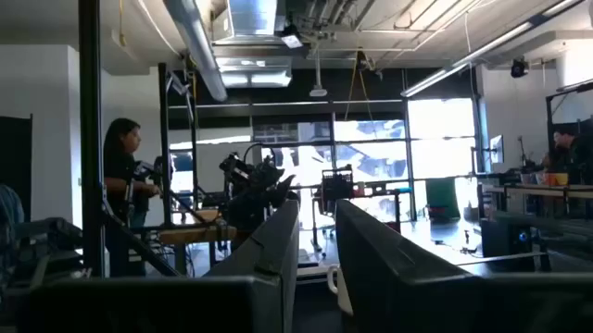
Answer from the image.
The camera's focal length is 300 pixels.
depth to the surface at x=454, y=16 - 3.54 m.
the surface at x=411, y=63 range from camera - 4.66 m.
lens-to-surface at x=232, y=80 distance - 4.22 m.
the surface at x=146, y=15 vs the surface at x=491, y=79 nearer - The surface at x=146, y=15.
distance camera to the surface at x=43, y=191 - 2.83 m.
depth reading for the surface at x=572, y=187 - 3.09 m.
